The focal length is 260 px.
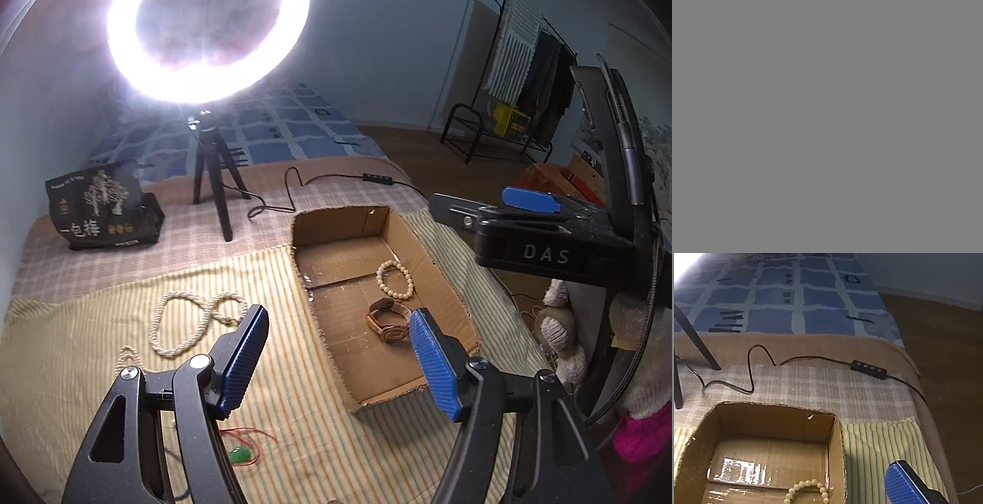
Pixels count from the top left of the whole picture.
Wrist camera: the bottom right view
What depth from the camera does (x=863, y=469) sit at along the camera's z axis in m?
0.339

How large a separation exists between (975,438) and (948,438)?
0.129m

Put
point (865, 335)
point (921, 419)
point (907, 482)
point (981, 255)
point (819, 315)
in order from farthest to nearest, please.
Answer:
point (981, 255), point (819, 315), point (865, 335), point (921, 419), point (907, 482)

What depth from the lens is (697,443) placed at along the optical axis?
281mm

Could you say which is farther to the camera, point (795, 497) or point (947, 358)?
point (947, 358)

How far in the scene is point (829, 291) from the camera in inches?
32.54

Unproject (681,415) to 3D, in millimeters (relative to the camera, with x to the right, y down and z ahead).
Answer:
(-232, 60, 368)

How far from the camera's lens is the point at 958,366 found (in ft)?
3.911

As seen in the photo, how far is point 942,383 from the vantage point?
3.537 ft

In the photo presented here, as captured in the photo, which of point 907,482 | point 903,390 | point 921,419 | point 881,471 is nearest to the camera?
point 907,482

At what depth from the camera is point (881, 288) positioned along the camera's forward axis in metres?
1.668

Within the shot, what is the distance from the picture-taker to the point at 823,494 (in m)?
0.299

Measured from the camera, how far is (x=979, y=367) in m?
1.207

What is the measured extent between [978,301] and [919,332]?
846 mm

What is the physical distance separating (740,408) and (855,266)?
950mm

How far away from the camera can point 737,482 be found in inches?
11.71

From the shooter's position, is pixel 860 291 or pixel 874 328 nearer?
pixel 874 328

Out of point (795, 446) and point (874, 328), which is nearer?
point (795, 446)

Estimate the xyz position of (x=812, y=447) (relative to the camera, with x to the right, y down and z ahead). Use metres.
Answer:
(-0.021, 0.095, 0.355)

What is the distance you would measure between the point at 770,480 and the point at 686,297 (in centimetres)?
66.3

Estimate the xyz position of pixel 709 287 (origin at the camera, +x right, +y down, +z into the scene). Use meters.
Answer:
(-0.386, -0.310, 0.772)

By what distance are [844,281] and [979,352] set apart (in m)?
0.919

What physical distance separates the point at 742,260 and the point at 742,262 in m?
0.019
